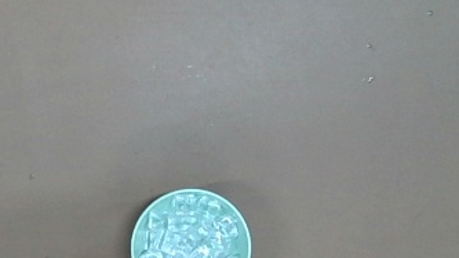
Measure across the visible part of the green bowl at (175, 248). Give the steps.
Real span ≈ 13.3 cm
Endpoints: (131, 248), (250, 248)
Apparent span = 250 - 131 = 119 px
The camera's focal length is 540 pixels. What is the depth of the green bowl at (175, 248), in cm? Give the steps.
Distance from the camera = focal length · real span / apparent span = 540 · 13.3 / 119 = 60.4 cm
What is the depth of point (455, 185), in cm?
63.8
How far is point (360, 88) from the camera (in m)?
0.63
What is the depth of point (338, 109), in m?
0.63
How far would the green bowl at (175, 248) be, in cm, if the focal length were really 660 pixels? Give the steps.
Distance from the camera = focal length · real span / apparent span = 660 · 13.3 / 119 = 73.8 cm
